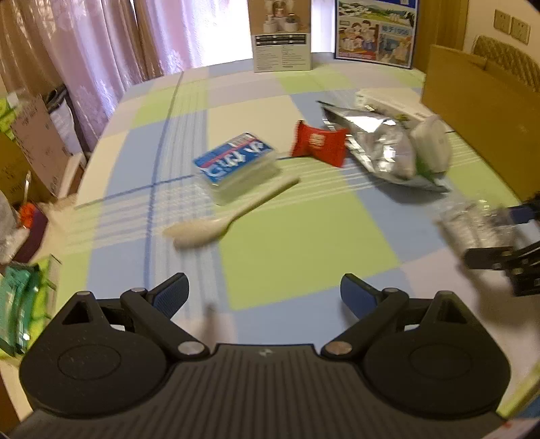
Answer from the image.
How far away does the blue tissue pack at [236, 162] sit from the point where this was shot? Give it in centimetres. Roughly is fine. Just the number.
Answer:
24
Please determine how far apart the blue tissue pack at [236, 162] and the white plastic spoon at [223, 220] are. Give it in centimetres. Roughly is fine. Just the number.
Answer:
6
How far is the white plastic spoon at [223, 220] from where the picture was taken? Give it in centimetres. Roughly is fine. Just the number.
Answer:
24
